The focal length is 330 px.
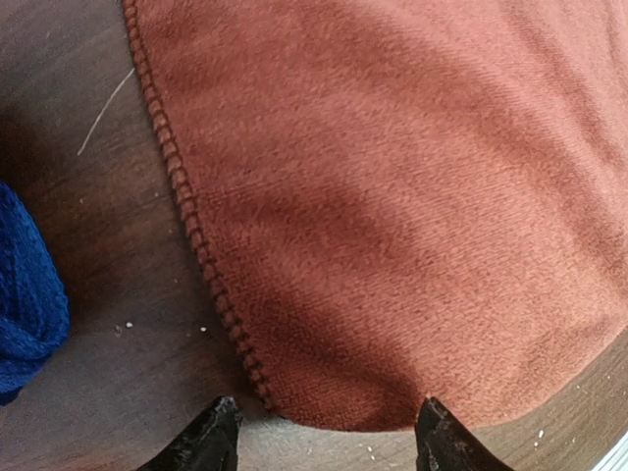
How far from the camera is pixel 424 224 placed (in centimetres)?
10.1

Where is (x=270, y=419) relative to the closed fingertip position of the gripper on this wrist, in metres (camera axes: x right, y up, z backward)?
(-0.019, -0.007, -0.009)

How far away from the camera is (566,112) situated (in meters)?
0.112

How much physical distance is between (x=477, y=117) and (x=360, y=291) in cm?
7.4

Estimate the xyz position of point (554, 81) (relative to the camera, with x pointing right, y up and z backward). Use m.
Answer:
(0.105, 0.074, -0.111)

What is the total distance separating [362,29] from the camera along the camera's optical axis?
0.092 meters

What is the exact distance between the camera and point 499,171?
0.350ft

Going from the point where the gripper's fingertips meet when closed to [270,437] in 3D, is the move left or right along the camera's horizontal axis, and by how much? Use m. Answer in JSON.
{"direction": "left", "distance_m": 0.020}

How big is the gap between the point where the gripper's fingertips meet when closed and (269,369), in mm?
23

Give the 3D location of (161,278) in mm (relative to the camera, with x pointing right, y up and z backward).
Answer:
(-48, -10, -90)

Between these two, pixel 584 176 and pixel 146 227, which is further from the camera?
pixel 584 176

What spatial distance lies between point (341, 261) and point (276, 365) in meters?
0.038

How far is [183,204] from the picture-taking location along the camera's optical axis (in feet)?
0.292

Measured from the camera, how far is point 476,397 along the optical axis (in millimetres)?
108

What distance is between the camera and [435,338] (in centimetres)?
10.4

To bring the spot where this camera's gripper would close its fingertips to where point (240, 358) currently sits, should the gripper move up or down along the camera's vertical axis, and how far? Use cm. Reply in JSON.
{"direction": "up", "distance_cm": 1.8}

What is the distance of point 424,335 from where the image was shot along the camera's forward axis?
0.338 ft

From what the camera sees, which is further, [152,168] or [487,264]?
[487,264]

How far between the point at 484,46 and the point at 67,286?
0.562 feet

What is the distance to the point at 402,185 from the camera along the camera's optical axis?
3.95 inches

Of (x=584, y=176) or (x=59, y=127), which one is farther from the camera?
(x=584, y=176)

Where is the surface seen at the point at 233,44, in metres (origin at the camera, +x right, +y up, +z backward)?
(-0.027, 0.061, -0.085)

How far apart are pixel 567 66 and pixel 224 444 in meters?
0.206

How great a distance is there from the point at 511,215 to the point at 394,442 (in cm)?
9.9

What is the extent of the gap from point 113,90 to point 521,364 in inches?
7.00
